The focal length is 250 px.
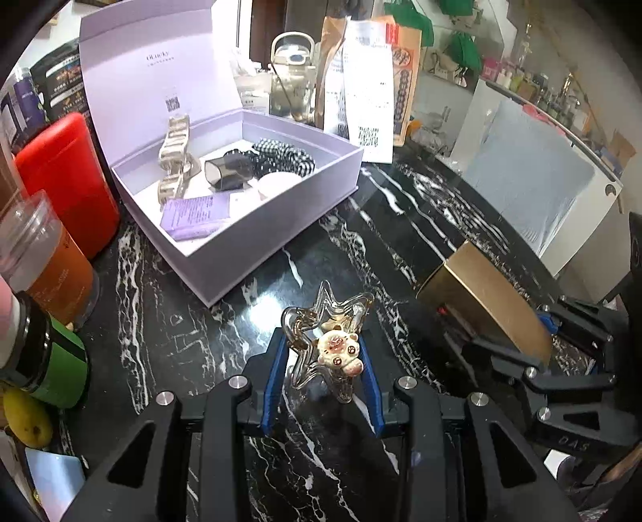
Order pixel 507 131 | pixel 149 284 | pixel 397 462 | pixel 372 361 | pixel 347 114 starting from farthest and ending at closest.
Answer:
pixel 507 131, pixel 347 114, pixel 149 284, pixel 397 462, pixel 372 361

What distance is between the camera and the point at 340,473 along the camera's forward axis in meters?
0.118

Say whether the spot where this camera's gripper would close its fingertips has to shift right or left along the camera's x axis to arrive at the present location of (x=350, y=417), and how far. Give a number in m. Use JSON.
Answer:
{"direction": "right", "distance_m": 0.020}

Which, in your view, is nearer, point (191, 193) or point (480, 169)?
point (191, 193)

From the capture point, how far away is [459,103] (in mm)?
1511

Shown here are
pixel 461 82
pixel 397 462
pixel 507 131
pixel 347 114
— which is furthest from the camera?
pixel 461 82

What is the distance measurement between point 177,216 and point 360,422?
237mm

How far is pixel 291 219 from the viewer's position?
0.213 metres

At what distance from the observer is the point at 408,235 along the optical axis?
10.05 inches

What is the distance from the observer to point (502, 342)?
0.109 metres

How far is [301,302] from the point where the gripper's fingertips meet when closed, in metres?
0.065

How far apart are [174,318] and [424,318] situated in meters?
0.207

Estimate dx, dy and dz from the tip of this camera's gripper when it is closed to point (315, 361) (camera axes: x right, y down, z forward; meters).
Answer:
(-0.002, 0.008, -0.018)

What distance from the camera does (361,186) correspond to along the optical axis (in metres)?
0.304

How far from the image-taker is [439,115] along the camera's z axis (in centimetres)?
172.3

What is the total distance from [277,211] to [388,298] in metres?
0.117

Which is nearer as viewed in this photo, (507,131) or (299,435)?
(299,435)

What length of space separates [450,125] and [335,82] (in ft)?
6.829

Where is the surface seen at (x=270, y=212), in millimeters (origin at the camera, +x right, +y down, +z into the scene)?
(-38, -45, 182)

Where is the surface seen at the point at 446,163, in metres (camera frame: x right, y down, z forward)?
(0.873, -0.744, 1.418)

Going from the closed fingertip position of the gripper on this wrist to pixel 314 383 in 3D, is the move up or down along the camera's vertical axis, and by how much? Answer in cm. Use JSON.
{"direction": "down", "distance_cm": 4.1}

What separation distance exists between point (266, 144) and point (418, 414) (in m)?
0.322

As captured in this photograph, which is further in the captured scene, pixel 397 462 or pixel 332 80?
pixel 332 80

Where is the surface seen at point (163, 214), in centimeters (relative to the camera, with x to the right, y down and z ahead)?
(-15.9, -5.9, 21.0)

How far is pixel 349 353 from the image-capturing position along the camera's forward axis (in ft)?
0.323

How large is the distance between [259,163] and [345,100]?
0.163m

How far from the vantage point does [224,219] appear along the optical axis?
0.695 feet
